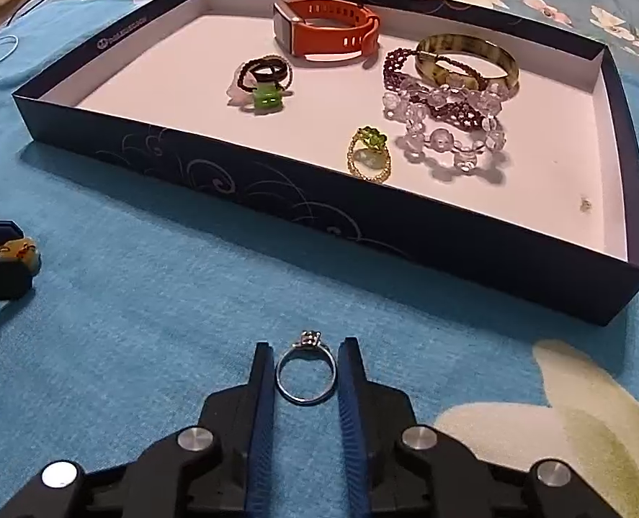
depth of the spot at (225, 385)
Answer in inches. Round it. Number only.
5
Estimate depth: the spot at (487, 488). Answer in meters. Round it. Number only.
0.07
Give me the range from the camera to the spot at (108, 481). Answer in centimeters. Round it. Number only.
7
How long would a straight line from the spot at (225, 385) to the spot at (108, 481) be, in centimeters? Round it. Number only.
6
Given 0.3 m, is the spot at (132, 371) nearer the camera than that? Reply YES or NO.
YES
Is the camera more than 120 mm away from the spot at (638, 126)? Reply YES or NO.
YES
